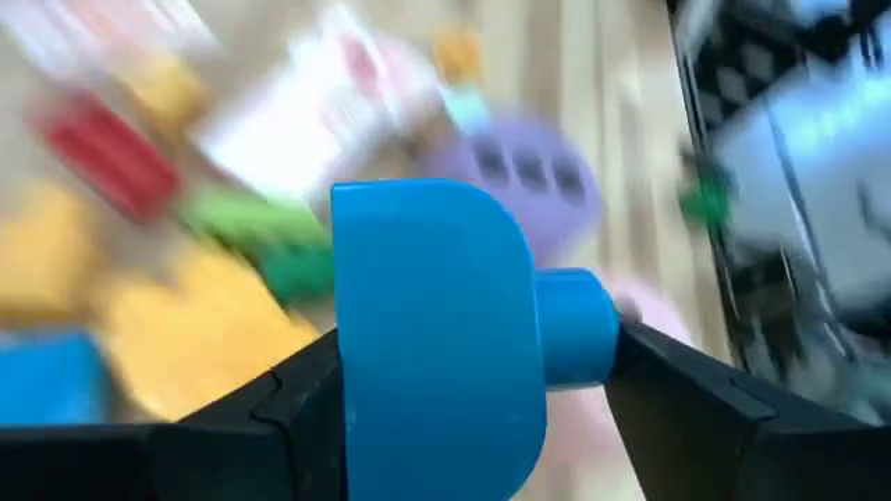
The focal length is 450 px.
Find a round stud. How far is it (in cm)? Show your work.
Pixel: (578, 327)
Opposite edges: (574, 269), (584, 385)
Size in pixels = sqrt((584 - 574)^2 + (385 - 269)^2) = 116 px
Real size: about 2.4 cm
Distance = focal length * real size / size in pixels = 450 * 2.4 / 116 = 9.3 cm
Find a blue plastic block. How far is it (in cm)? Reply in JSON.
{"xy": [439, 341], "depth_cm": 8.0}
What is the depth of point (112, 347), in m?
0.18
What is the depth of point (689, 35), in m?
0.50
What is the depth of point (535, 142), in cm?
24.0
